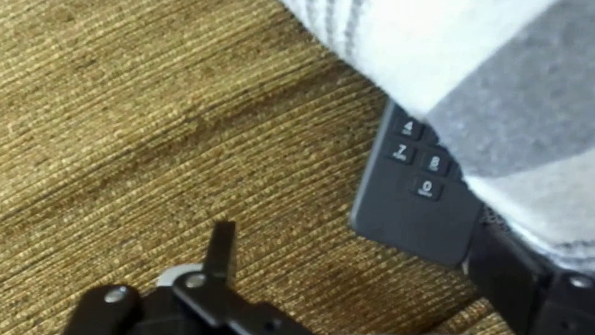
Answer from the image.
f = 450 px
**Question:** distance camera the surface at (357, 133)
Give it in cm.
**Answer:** ~18.6cm

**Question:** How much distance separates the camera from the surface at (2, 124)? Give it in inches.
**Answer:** ~6.8in

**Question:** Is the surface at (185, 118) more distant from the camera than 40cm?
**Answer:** No

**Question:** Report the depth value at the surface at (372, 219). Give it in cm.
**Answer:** ~16.7cm

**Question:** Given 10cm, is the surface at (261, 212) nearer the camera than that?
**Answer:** No

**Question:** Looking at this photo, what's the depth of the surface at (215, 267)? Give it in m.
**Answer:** ~0.122m

